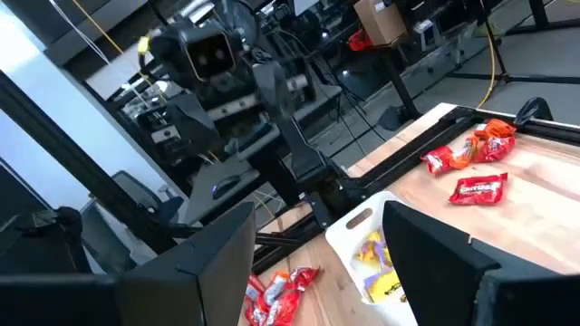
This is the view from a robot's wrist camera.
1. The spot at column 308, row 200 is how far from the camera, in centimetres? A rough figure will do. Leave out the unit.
79
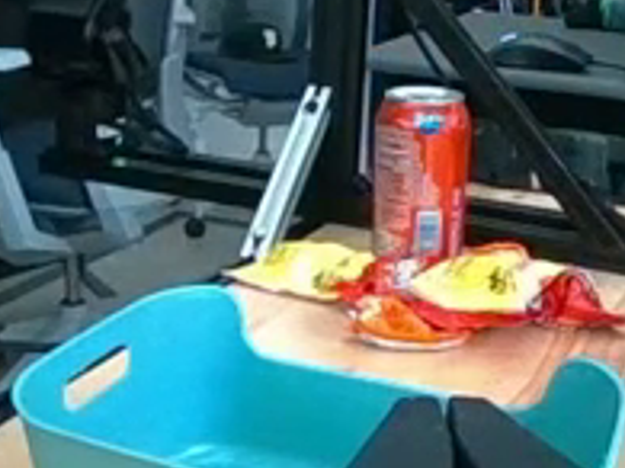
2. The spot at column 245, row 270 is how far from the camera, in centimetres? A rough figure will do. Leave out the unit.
71
